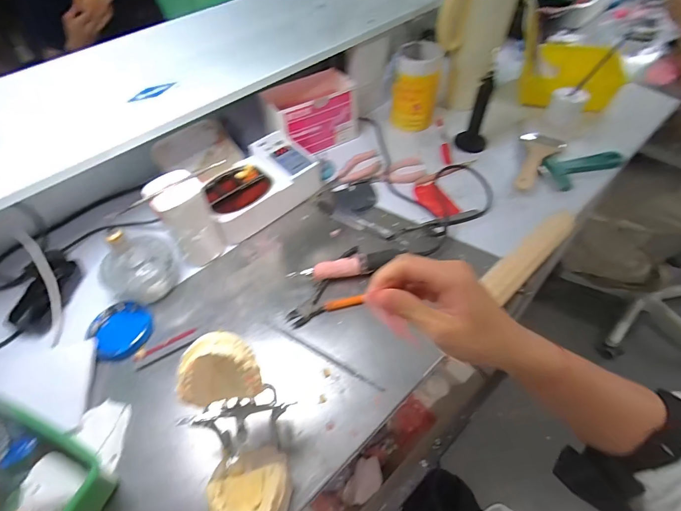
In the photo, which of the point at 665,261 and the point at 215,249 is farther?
the point at 665,261

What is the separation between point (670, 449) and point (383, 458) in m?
0.302

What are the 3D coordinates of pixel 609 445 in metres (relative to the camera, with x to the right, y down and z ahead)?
(0.228, 0.162, 0.314)

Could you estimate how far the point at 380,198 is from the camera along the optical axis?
608mm

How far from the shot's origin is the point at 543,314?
141.0 cm

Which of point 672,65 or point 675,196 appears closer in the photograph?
point 672,65

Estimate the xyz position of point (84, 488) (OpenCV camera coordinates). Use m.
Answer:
(-0.222, 0.202, 0.299)

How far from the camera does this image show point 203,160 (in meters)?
0.602

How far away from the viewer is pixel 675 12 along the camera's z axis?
81.9cm

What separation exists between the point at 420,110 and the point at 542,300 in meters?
1.062

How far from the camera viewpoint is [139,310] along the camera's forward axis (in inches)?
18.78

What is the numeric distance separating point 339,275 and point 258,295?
11.4 cm

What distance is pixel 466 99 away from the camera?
2.322 feet

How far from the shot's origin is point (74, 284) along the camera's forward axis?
1.641ft

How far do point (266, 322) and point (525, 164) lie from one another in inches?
19.61

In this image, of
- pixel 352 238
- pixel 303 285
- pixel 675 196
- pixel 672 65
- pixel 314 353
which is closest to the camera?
pixel 314 353

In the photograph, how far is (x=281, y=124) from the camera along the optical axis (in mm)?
610

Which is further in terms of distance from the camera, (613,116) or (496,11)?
(613,116)

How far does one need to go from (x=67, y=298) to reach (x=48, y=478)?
0.830ft

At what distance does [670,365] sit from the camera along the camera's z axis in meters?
1.222

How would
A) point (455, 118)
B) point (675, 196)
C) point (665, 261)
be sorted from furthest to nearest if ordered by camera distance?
point (665, 261) → point (675, 196) → point (455, 118)

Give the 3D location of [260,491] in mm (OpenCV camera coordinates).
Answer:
(-74, 218, 325)

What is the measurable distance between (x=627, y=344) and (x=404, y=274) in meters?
1.344
